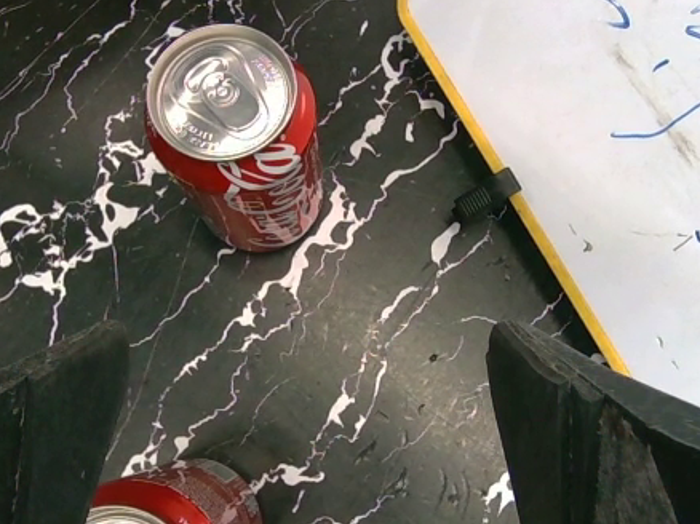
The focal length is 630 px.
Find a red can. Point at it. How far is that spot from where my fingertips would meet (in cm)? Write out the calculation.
Where the fingertips would meet: at (308, 332), depth: about 14.9 cm
Red can: at (230, 103), depth: about 22.3 cm
Ahead = object depth - fingertip depth = 22.3 - 14.9 = 7.4 cm
Right of the fingertips: about -3.2 cm
Down from the fingertips: about -7.3 cm
Total distance = sqrt(ahead^2 + right^2 + down^2) = sqrt(7.4^2 + (-3.2)^2 + (-7.3)^2) = 10.9 cm
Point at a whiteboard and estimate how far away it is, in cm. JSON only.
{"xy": [635, 35], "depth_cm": 27.5}
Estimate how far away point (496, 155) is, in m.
0.309
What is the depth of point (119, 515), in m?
0.194
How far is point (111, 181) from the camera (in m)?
0.337
